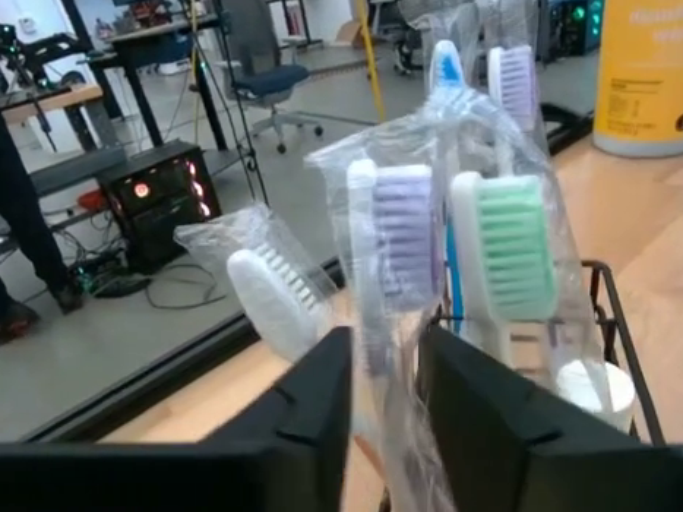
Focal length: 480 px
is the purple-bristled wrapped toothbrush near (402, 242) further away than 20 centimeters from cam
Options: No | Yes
No
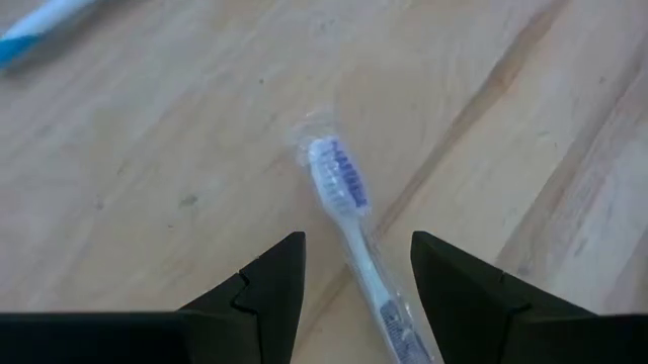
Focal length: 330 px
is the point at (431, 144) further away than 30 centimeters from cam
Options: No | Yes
No
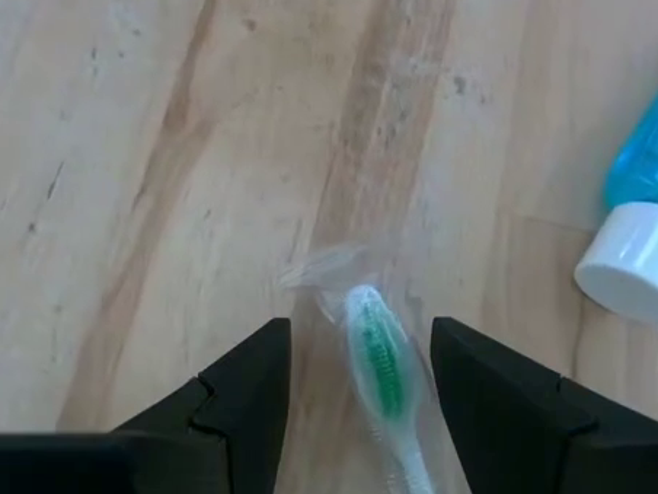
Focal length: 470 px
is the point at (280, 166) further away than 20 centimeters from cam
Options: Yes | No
No
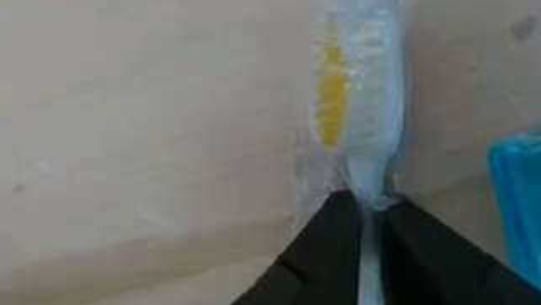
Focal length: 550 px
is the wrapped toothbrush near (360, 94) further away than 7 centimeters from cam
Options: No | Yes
Yes
